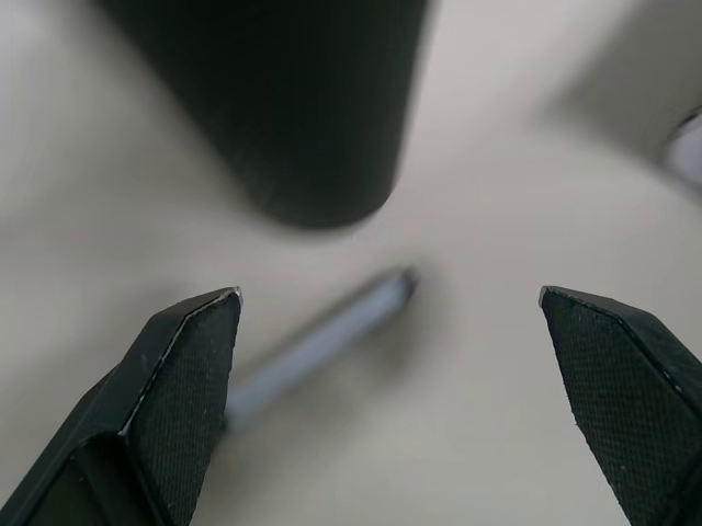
> the depth at pixel (324,308)?
A) 1 inch
B) 6 inches
C) 3 inches
D) 2 inches
B
> Pixel (690,201): less than 10 inches from camera?
A) No
B) Yes
B
> Give the depth of pixel (255,388) relative to the camera.
A) 9 inches
B) 5 inches
C) 17 inches
B
> Under 2 inches from the camera, pixel (644,350)?
A) Yes
B) No
B
